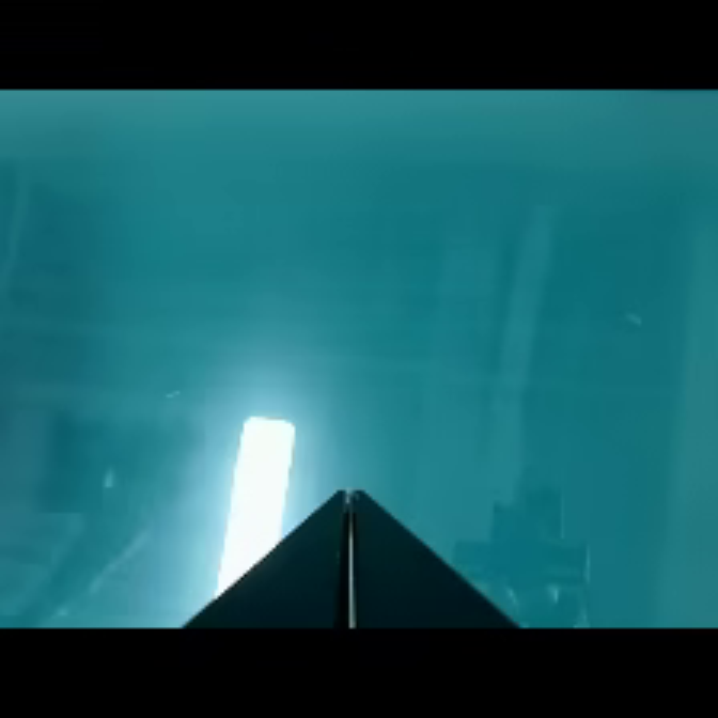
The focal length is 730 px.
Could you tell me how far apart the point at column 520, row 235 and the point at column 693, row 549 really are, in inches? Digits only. 8
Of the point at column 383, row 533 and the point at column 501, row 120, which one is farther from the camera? point at column 501, row 120
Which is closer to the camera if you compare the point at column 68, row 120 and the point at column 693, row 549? point at column 693, row 549
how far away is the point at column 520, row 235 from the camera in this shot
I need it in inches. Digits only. 17
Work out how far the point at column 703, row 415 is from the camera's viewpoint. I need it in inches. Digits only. 16
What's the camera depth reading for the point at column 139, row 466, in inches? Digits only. 17
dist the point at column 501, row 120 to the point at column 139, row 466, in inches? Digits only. 12
